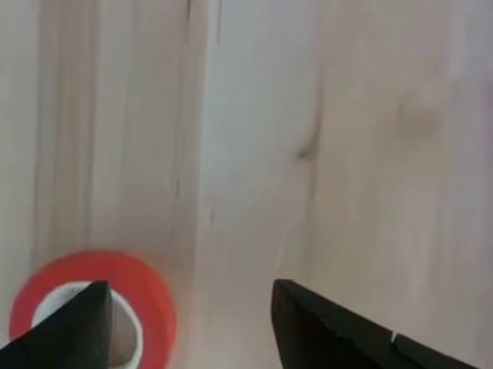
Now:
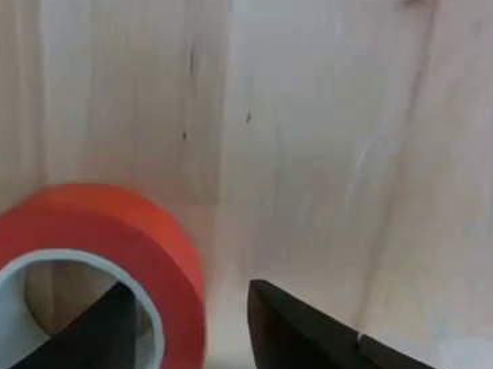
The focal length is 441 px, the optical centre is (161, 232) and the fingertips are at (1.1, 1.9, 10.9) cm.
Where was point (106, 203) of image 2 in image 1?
[124, 260]
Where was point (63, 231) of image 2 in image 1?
[93, 270]
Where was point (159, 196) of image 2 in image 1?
[155, 265]
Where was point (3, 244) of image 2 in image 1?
[55, 277]
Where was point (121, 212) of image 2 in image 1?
[132, 266]
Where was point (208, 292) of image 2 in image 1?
[182, 329]
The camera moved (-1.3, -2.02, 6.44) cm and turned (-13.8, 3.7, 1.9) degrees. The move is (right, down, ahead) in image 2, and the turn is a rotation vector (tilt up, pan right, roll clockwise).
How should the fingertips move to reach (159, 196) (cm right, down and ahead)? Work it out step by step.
Same point in image 1: (155, 265)
Lens distortion: small
Corrected for the turn = (155, 265) rotated by (13.8, -3.7, -1.9) degrees = (125, 159)
Disparity in y = 159 - 196 = -37 px
Pixels from centre = 159 - 232 = -73 px
Depth = (focal length * move down - pixels from centre * move ahead) / disparity = (441 * (-2.02) - (-73) * 6.44) / (-37) = (-890.82 - (-470.12)) / (-37) = -420.7 / (-37) = 11.4 cm
Right of the camera = (x - centre x) * depth / focal length = (159 - 161) * 11.4 / 441 = -0.1 cm
Down from the camera = (y - centre y) * depth / focal length = (196 - 232) * 11.4 / 441 = -0.9 cm
From the fingertips = (right, down, depth) - fingertips = (-0.1, -0.9, 11.4) - (1.1, 1.9, 10.9) = (-1.2, -2.8, 0.5) cm
If I closed now, would that point be between the fingertips? no
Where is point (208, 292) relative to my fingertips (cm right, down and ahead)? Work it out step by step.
Same point in image 1: (182, 329)
Lens distortion: small
Corrected for the turn = (182, 329) rotated by (13.8, -3.7, -1.9) degrees = (155, 221)
Disparity in y = 221 - 292 = -71 px
Pixels from centre = 221 - 232 = -11 px
Depth = (focal length * move down - pixels from centre * move ahead) / disparity = (441 * (-2.02) - (-11) * 6.44) / (-71) = (-890.82 - (-70.84)) / (-71) = -819.98 / (-71) = 11.5 cm
Right of the camera = (x - centre x) * depth / focal length = (208 - 161) * 11.5 / 441 = 1.2 cm
Down from the camera = (y - centre y) * depth / focal length = (292 - 232) * 11.5 / 441 = 1.6 cm
From the fingertips = (right, down, depth) - fingertips = (1.2, 1.6, 11.5) - (1.1, 1.9, 10.9) = (0.1, -0.3, 0.6) cm
If I closed now, would that point be between the fingertips? maybe
